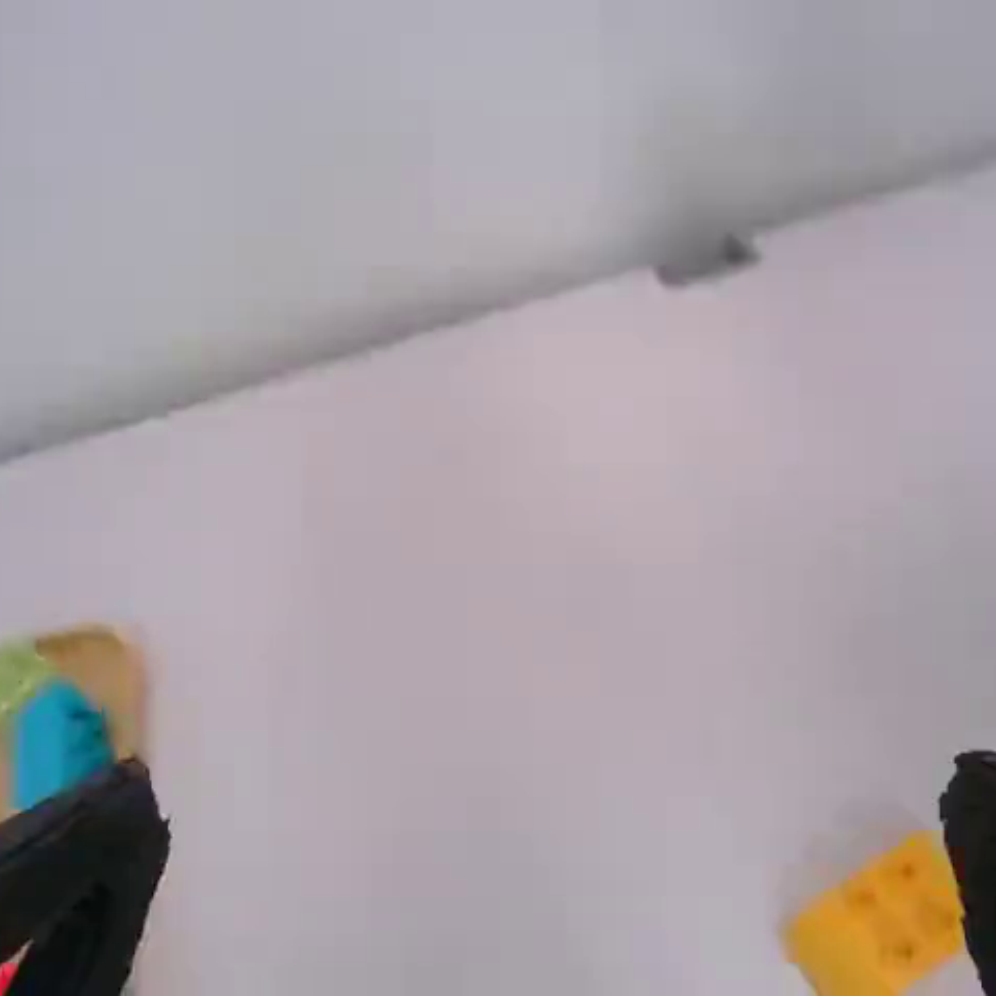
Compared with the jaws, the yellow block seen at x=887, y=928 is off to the right.
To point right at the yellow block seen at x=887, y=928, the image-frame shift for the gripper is down.
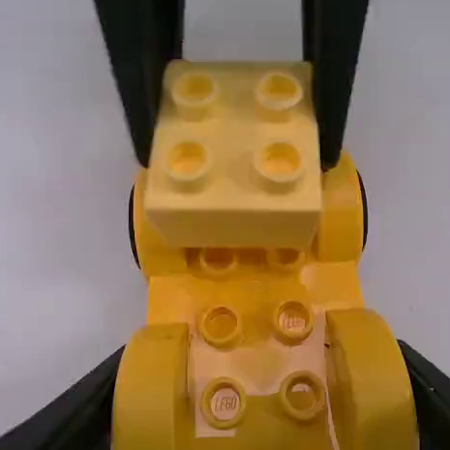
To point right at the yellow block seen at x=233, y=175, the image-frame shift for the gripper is up.
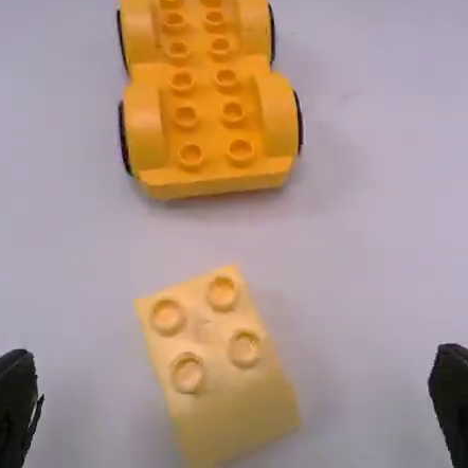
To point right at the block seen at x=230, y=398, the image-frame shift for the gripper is down.
